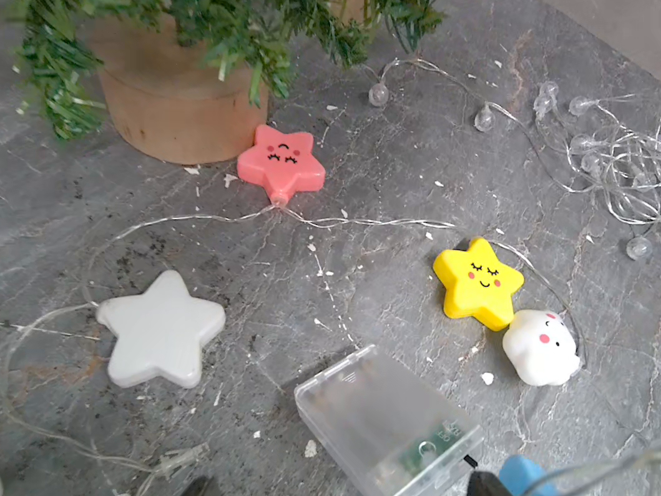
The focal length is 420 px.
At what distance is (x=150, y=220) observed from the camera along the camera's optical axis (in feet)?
0.850

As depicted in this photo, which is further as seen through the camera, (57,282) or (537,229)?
(537,229)

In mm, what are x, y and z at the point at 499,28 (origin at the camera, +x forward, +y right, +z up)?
(481, 193, 233)

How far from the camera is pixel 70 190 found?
260mm

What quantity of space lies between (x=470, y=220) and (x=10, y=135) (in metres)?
0.312

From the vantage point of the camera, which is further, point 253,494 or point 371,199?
point 371,199

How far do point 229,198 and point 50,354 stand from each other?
129mm

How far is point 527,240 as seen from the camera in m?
0.312

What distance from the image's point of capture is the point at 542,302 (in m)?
0.283

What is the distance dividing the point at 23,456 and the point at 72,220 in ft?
0.395

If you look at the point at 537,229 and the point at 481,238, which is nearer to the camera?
the point at 481,238

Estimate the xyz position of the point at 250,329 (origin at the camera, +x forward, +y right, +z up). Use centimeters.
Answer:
(23.4, -4.4, -4.3)

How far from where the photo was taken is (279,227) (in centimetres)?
27.6

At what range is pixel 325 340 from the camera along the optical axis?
0.238 metres

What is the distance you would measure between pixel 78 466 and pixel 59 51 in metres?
0.176

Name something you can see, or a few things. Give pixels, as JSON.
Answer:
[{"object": "clear battery box", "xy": [384, 429]}]

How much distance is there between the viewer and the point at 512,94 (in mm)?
413

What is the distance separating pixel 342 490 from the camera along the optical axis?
0.198m
